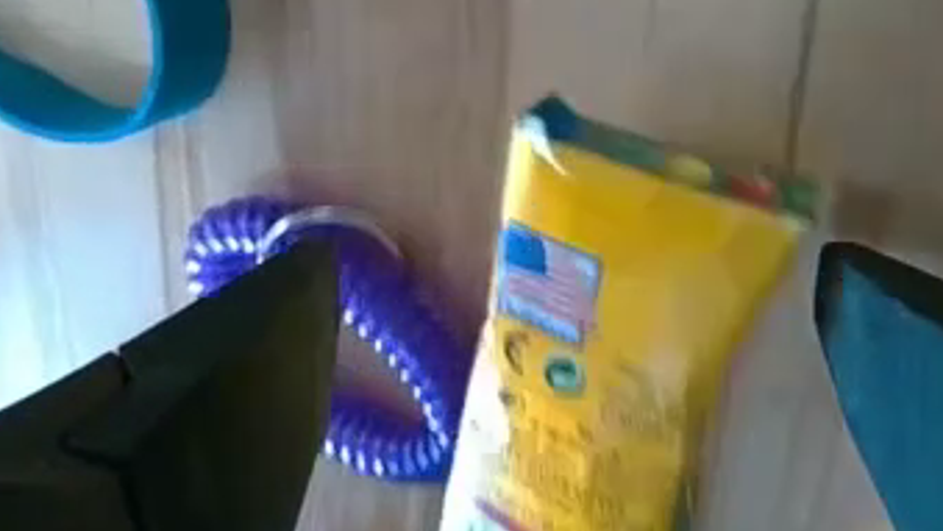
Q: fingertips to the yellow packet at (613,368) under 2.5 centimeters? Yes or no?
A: yes
